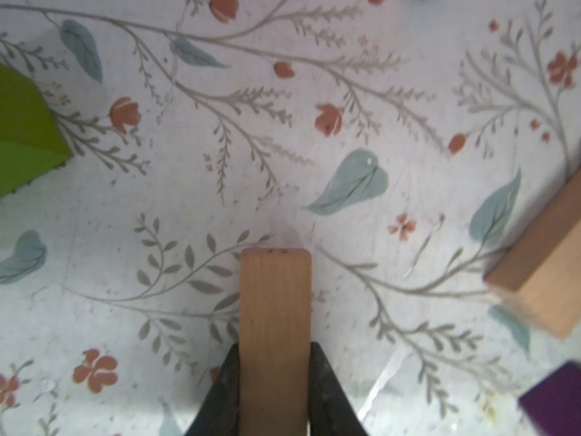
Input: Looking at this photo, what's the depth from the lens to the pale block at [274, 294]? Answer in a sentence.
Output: From the lens, the pale block at [274, 294] is about 3.3 in away.
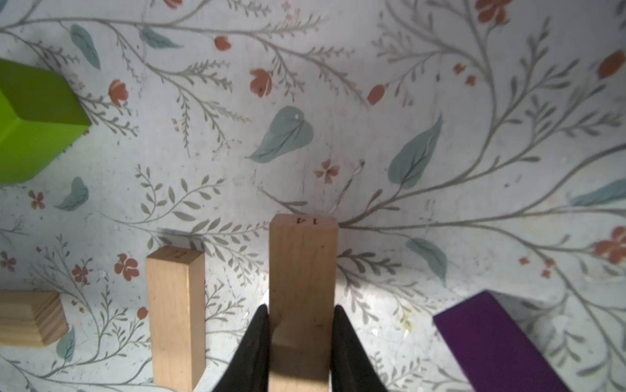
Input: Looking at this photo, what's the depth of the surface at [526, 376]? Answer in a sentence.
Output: From the lens, the surface at [526, 376] is about 3.6 in away.
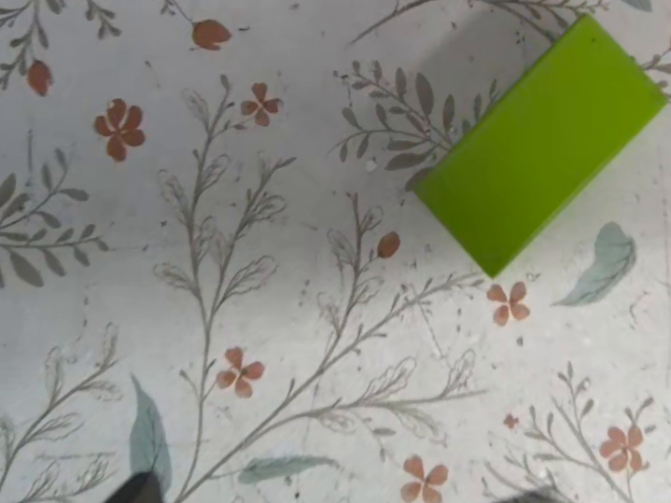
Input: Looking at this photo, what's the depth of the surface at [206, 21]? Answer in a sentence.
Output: From the lens, the surface at [206, 21] is about 7.8 in away.
